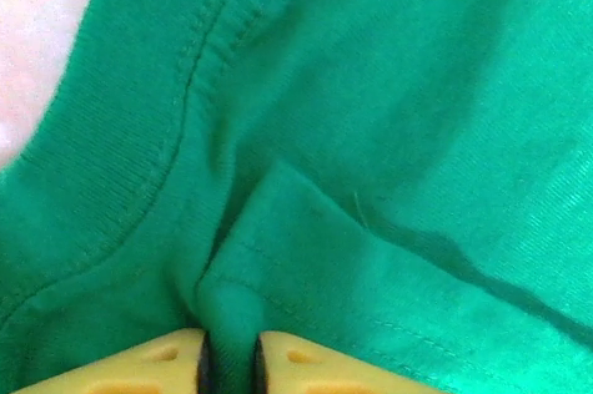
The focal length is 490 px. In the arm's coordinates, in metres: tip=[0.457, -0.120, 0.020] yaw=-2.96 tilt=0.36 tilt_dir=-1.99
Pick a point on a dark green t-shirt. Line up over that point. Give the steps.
Dark green t-shirt: pixel (340, 124)
Where the gripper would land: (234, 354)
Offset right in the picture ≈ 0.019 m
Offset up in the picture ≈ 0.044 m
Picture right, in the arm's axes = (cos(yaw), sin(yaw)) = (cos(-2.96), sin(-2.96)) = (-0.984, -0.181)
Picture up, in the arm's axes = (-sin(yaw), cos(yaw)) = (0.181, -0.984)
Move = offset right × picture right + offset up × picture up = 0.019 × (-0.984, -0.181) + 0.044 × (0.181, -0.984) = (-0.011, -0.047) m
Target = tip + move = (0.457, -0.120) + (-0.011, -0.047) = (0.446, -0.167) m
Length of the move = √((-0.011)² + (-0.047)²) = 0.048 m
Lined up to begin with (within 0.02 m)? 0.048 ≥ 0.02, so no
